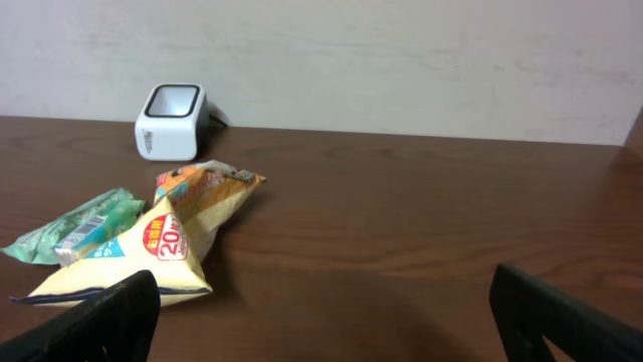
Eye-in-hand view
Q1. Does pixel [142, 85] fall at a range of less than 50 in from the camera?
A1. Yep

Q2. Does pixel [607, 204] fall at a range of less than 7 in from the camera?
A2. Nope

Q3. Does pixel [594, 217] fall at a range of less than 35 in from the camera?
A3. Yep

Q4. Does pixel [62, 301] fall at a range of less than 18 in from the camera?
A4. Yep

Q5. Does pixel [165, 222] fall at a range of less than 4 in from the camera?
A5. Nope

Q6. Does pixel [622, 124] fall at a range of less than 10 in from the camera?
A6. Nope

